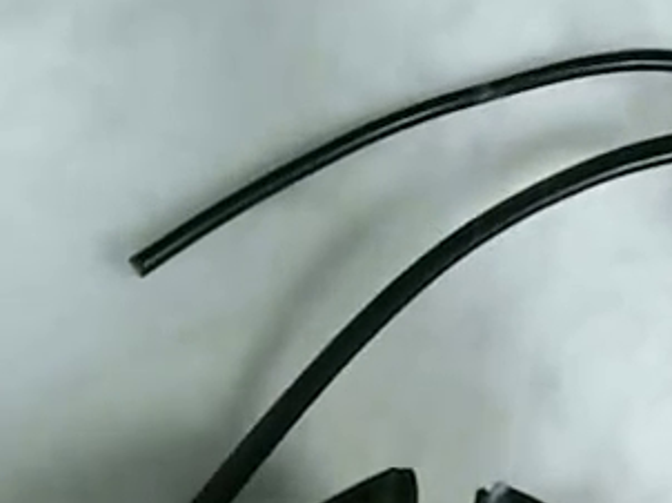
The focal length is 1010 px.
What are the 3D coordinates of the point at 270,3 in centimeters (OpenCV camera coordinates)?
(-1.0, -3.7, 16.0)

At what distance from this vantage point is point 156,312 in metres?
0.142

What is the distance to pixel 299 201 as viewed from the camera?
0.152 metres

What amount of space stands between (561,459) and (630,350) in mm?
22

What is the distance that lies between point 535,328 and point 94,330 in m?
0.064

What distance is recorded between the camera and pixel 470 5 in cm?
16.9

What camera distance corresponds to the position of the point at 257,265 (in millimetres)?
147

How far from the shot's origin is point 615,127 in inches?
6.61

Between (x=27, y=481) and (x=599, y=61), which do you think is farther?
(x=599, y=61)

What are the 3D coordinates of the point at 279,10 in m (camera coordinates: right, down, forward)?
(-0.008, -0.036, 0.160)

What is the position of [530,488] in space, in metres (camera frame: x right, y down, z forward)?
(0.029, 0.035, 0.147)

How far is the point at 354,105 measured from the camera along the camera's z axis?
158 millimetres

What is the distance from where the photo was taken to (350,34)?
16.2 centimetres

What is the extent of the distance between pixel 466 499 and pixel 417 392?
0.017m

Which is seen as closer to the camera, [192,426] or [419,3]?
[192,426]

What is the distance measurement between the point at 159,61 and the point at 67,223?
1.09 inches

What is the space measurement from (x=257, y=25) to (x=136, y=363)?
55 mm

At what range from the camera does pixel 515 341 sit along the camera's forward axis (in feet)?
0.502

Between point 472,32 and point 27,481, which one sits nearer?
point 27,481

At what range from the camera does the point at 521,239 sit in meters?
0.158
